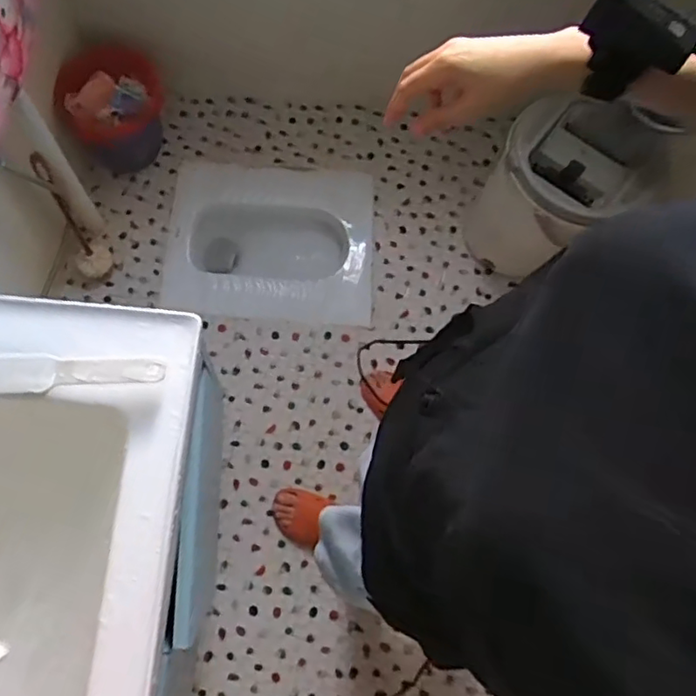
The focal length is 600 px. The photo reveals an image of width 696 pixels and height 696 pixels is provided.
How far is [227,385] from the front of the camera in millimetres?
1371

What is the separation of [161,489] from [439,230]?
3.613ft

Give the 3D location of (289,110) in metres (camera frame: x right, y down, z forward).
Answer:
(-0.161, -0.641, 1.555)

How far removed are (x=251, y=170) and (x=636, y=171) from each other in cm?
84.6

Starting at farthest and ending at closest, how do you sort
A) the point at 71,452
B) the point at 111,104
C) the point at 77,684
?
the point at 111,104 → the point at 71,452 → the point at 77,684

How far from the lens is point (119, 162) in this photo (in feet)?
4.75

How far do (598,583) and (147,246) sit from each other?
53.33 inches

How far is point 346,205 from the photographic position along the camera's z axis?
1.51m

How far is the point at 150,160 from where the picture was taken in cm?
149.1

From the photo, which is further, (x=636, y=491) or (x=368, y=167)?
(x=368, y=167)

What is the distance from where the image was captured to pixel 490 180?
149.7cm

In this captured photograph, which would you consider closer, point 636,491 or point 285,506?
point 636,491

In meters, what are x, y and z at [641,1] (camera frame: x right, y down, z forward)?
(0.185, -0.225, 0.402)

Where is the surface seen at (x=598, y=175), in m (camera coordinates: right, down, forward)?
(0.441, -0.317, 1.148)

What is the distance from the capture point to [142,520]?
55.1 centimetres

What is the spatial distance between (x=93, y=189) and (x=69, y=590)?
1.08m

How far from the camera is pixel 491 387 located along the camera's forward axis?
36.3cm

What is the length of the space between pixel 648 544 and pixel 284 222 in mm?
1378

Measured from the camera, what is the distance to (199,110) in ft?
4.94

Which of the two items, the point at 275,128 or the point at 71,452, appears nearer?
the point at 71,452

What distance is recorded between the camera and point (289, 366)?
1.41 meters

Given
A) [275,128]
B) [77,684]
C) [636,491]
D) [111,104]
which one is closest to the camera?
[636,491]

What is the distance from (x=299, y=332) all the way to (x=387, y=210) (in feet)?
1.25
